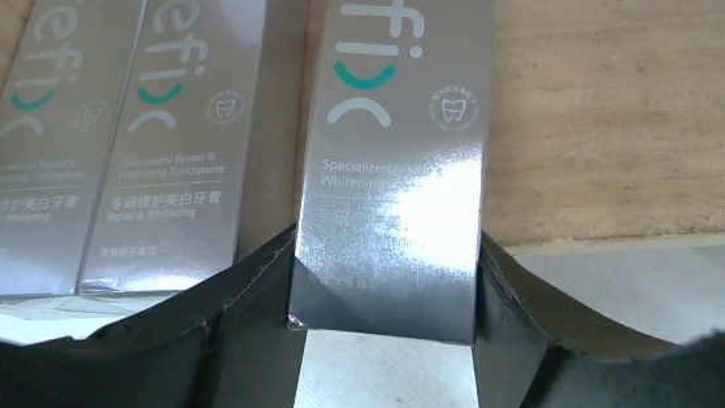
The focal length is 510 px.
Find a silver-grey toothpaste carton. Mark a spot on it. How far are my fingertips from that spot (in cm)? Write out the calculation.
Where the fingertips would meet: at (388, 237), depth ≈ 14.9 cm
Silver-grey toothpaste carton: at (198, 186), depth ≈ 14.3 cm
Forward = object depth - fingertip depth = 14.3 - 14.9 = -0.6 cm
Right of the fingertips ≈ -5.3 cm
Down from the fingertips ≈ -1.5 cm
Distance = √(forward² + right² + down²) = √((-0.6)² + (-5.3)² + (-1.5)²) = 5.5 cm
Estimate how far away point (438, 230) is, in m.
0.118
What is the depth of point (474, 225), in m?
0.118
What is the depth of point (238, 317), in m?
0.083
